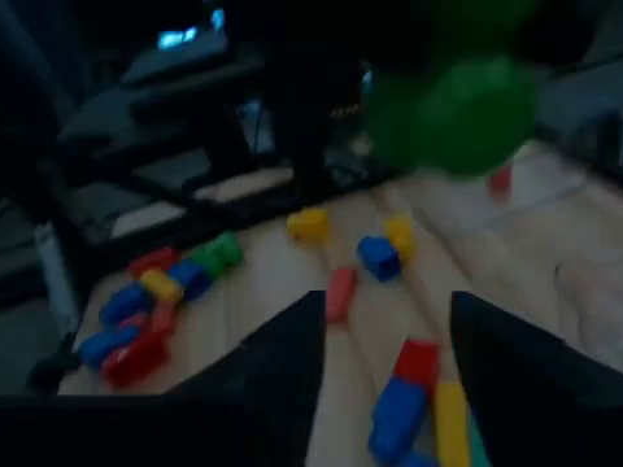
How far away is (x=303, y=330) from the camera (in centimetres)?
8.0

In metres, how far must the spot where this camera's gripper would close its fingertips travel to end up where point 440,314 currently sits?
0.35

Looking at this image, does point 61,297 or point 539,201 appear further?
point 61,297

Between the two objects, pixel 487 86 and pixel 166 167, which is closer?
pixel 487 86

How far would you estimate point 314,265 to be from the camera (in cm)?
55.0

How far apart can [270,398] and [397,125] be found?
63 millimetres

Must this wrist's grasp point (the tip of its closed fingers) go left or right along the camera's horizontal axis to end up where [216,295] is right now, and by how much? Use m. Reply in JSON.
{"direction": "left", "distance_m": 0.142}

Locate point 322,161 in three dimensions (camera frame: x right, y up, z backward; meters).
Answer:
(0.019, 0.111, -0.652)

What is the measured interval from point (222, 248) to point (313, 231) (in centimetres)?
12.5

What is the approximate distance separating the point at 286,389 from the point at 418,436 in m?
0.32

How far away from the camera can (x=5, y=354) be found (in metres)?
0.57

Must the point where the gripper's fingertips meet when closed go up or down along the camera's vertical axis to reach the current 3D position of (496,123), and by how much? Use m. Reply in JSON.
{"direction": "up", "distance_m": 0.042}

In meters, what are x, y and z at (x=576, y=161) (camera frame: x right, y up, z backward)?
(0.381, 0.104, -0.570)

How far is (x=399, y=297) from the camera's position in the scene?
1.519 ft

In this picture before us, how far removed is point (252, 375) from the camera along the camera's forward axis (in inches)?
2.52

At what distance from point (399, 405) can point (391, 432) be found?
23 millimetres

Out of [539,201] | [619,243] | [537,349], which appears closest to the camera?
[537,349]

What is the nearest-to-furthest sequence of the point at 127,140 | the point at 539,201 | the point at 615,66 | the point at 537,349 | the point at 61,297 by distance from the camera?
the point at 537,349 → the point at 539,201 → the point at 61,297 → the point at 127,140 → the point at 615,66

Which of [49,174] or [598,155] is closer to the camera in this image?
[598,155]

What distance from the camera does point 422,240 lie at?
52.8cm

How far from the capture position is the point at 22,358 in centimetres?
55.6

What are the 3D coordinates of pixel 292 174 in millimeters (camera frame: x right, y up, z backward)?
(-30, 101, -732)

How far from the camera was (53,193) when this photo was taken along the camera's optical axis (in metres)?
0.60

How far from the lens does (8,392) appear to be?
516 millimetres

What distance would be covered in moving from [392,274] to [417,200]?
15.8 cm

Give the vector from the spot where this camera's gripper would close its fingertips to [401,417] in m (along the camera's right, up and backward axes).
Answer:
(0.050, -0.124, -0.214)

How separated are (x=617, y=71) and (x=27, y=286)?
353.5cm
